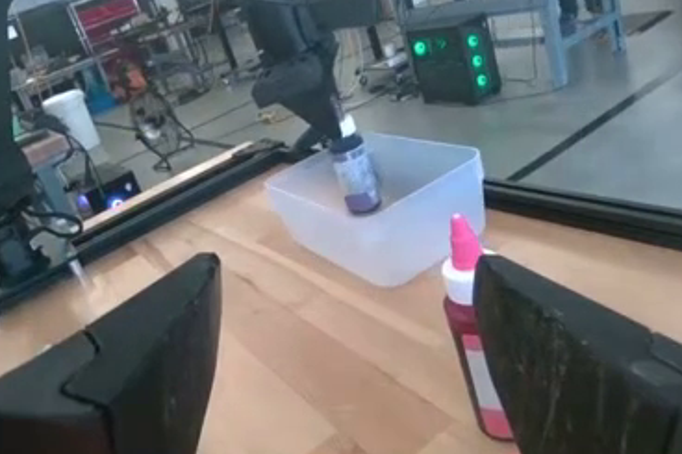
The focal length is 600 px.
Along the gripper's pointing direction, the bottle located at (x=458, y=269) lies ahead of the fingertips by 15.1 cm.
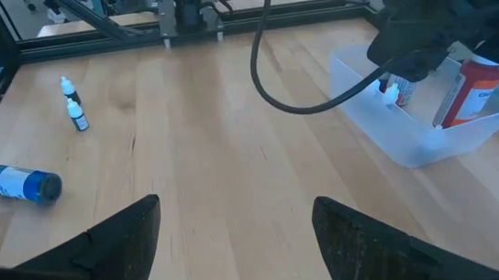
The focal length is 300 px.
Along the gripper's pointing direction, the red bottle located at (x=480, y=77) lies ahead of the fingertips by 18.6 cm.
